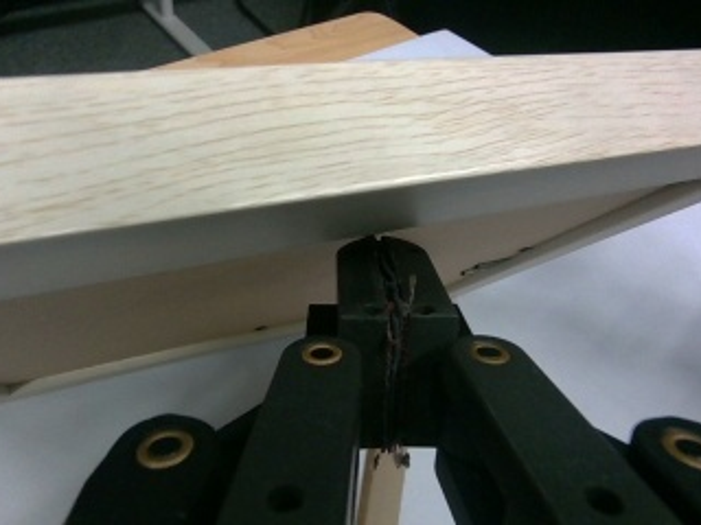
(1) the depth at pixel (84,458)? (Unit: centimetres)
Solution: roughly 19.8 centimetres
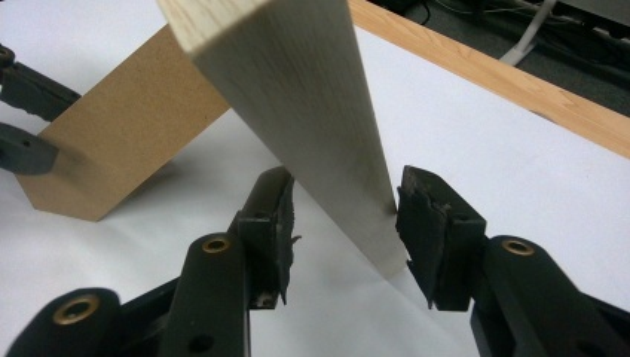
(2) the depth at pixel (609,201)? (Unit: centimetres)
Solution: roughly 25.3 centimetres
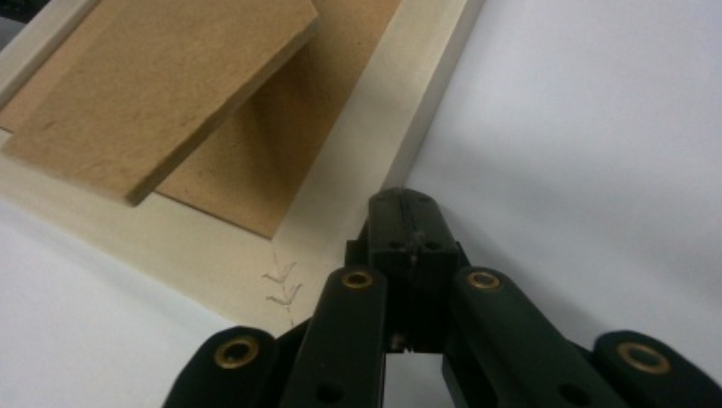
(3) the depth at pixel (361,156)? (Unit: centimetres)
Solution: roughly 12.4 centimetres
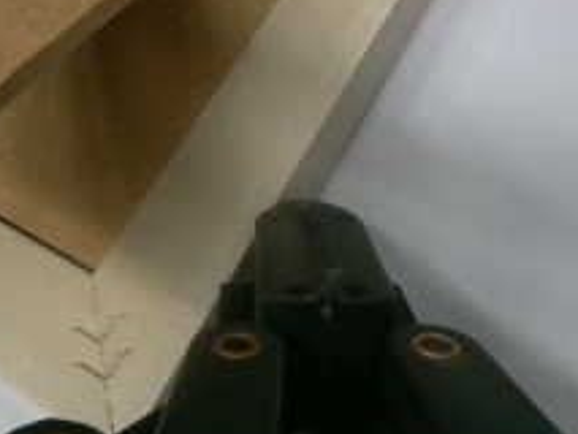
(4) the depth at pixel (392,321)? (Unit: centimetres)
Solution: roughly 7.8 centimetres
